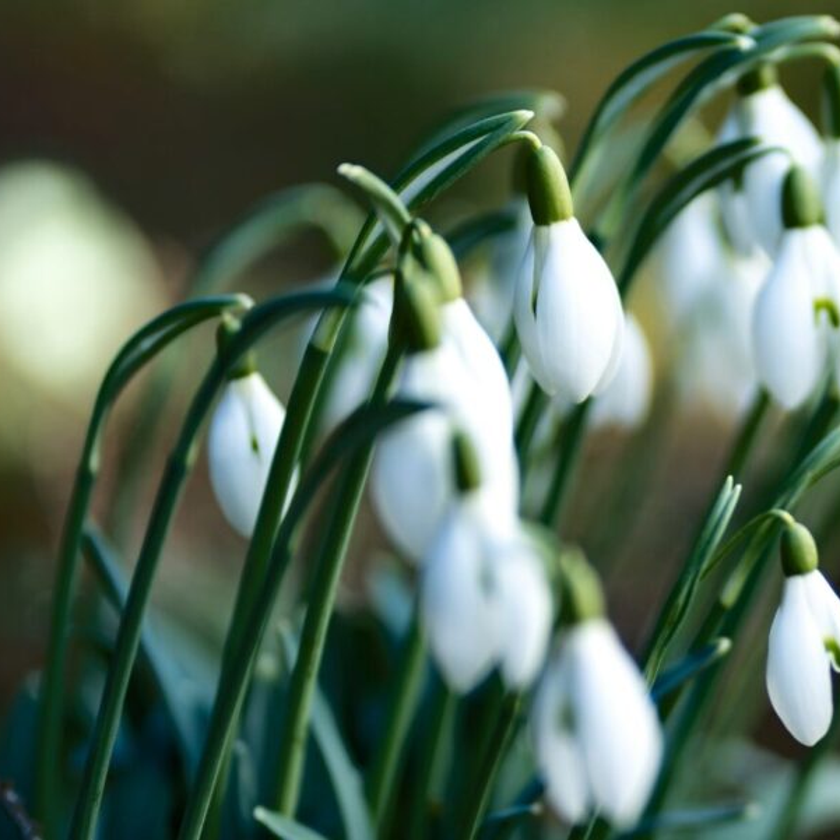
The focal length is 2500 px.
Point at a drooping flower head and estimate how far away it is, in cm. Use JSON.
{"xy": [596, 714], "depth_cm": 23.6}
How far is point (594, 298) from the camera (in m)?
0.267
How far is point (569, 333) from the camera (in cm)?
26.7
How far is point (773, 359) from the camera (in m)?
0.294
